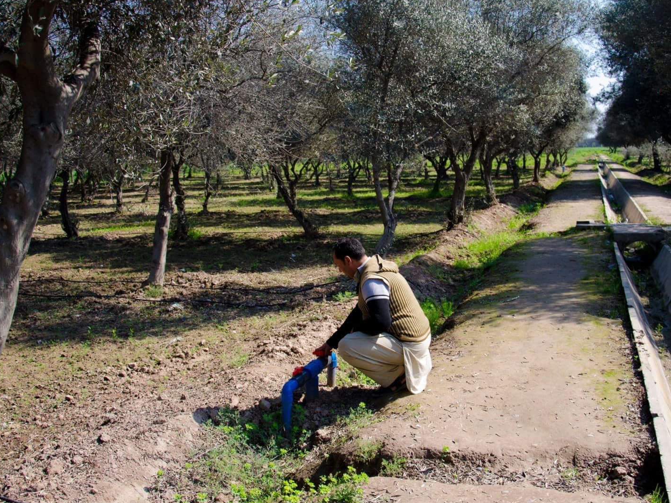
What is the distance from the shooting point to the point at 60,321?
30.9 ft

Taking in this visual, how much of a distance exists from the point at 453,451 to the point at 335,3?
456 cm

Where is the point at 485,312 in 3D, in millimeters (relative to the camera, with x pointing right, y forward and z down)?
(2206, 8703, 892)

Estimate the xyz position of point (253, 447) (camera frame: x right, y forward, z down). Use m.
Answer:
(-0.71, 5.22, 1.71)

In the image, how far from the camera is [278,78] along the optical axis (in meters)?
12.0

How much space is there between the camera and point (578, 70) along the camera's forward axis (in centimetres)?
2315

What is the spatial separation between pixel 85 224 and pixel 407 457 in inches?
785

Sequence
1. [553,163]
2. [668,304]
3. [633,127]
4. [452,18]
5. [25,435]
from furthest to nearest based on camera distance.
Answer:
[553,163] → [633,127] → [452,18] → [668,304] → [25,435]

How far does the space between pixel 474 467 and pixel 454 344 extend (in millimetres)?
3072

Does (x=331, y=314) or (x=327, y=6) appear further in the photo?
(x=331, y=314)

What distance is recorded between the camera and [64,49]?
19.9ft

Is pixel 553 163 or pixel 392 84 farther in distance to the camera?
pixel 553 163

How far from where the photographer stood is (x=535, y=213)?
24000mm

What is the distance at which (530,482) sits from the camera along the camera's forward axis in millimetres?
4149

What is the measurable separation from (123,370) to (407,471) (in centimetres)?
411

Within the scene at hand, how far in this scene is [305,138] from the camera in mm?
15106

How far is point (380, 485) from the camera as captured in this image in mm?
4168

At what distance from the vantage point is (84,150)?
9599mm

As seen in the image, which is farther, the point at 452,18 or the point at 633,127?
the point at 633,127

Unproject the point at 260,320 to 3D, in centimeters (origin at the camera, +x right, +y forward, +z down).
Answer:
(-116, 923, 107)

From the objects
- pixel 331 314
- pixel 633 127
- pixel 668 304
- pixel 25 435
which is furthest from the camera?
pixel 633 127

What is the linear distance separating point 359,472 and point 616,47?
89.2ft

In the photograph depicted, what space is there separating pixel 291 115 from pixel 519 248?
6.34m
